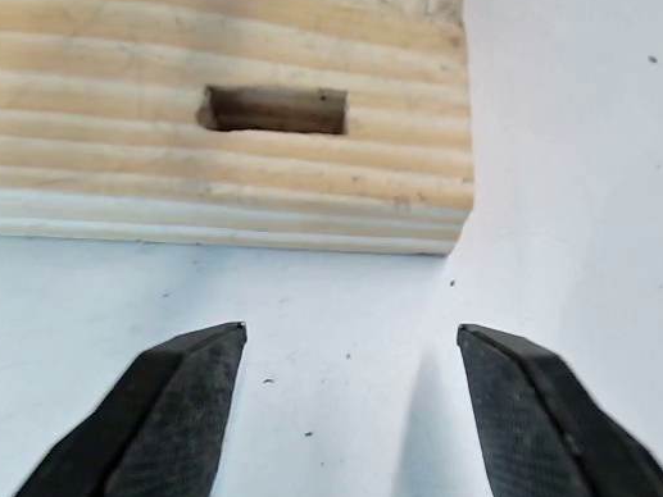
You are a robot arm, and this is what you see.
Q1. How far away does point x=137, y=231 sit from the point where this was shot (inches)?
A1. 4.7

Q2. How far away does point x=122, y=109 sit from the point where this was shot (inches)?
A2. 4.4

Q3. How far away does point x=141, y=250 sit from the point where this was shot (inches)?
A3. 4.9

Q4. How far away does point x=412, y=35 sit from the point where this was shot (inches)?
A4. 4.9

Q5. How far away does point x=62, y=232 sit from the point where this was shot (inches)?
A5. 4.7

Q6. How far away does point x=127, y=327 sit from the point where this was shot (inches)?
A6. 4.6

